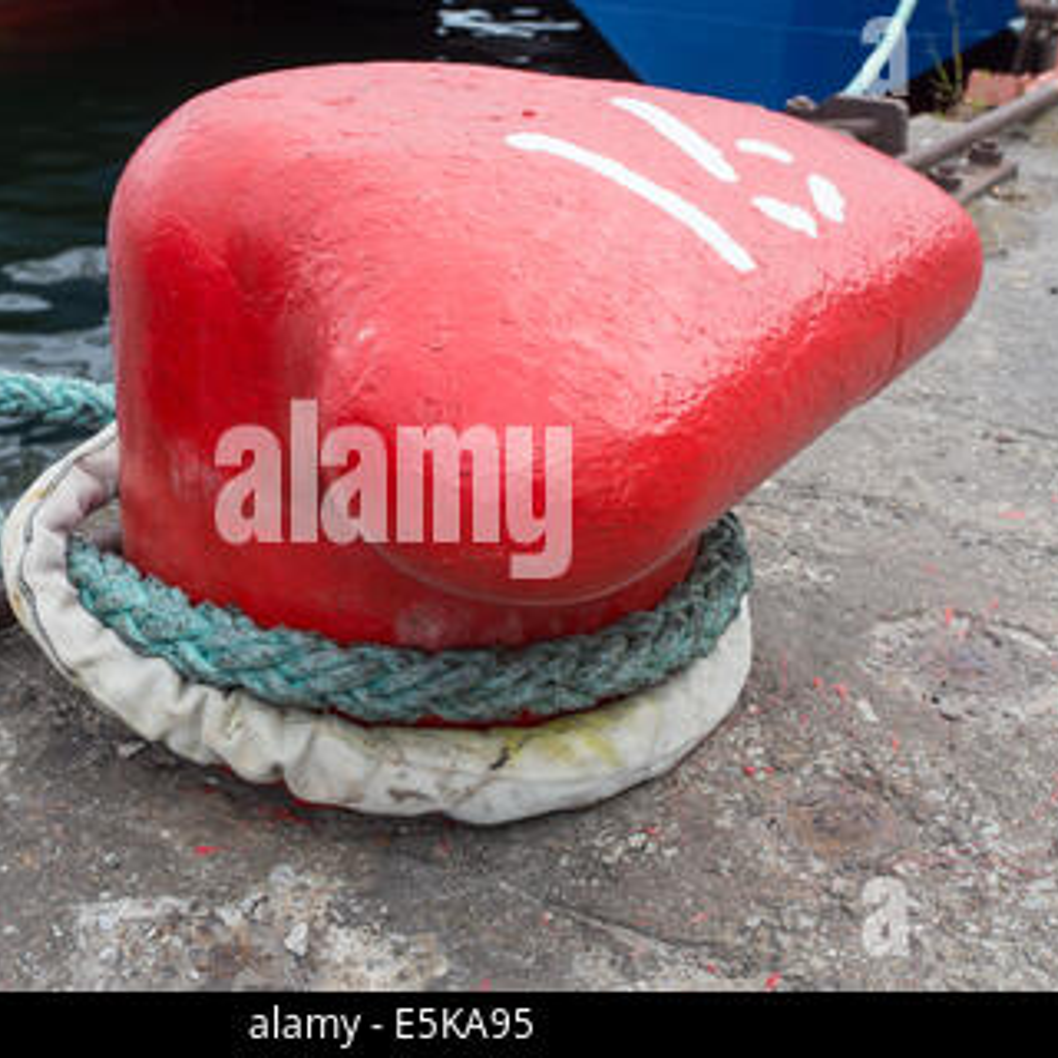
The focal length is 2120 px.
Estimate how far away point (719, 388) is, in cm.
115.5
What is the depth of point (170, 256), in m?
1.291
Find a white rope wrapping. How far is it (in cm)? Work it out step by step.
Location: (332, 738)
Endpoints: (14, 606), (662, 772)
Apparent size = √((662 − 14)² + (772 − 606)²) = 669 px
Actual size ≈ 43.0 cm
Depth = focal length × actual size / apparent size = 2120 × 43.0 / 669 = 136.3 cm
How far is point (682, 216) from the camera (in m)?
1.232
